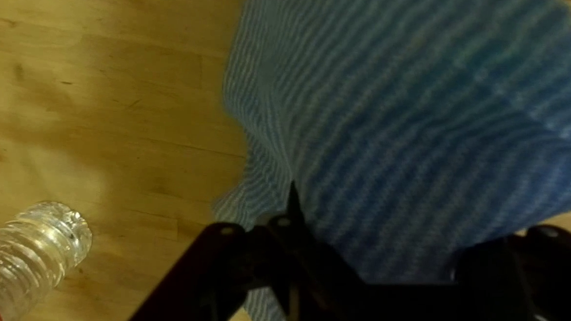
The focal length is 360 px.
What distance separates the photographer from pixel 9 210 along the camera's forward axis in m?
0.325

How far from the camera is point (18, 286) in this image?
0.248 metres

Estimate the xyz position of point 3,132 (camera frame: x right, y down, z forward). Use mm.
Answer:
(-222, -22, 289)

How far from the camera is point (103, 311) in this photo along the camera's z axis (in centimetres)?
36.8

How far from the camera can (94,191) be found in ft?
0.993

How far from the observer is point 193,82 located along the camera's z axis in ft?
0.816

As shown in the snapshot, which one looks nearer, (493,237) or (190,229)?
(493,237)

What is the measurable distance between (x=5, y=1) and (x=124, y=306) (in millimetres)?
278

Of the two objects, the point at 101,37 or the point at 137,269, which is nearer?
the point at 101,37

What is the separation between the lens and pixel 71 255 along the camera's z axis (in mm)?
297

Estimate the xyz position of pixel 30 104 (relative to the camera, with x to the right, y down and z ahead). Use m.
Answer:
(-0.191, -0.042, 0.274)

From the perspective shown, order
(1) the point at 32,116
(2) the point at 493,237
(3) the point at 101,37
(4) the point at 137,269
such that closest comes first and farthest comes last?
(2) the point at 493,237 → (3) the point at 101,37 → (1) the point at 32,116 → (4) the point at 137,269

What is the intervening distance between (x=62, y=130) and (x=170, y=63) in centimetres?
10.9

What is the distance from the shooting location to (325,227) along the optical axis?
0.397 ft

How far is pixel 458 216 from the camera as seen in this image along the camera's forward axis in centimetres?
11.0

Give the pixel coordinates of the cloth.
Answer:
[420,131]
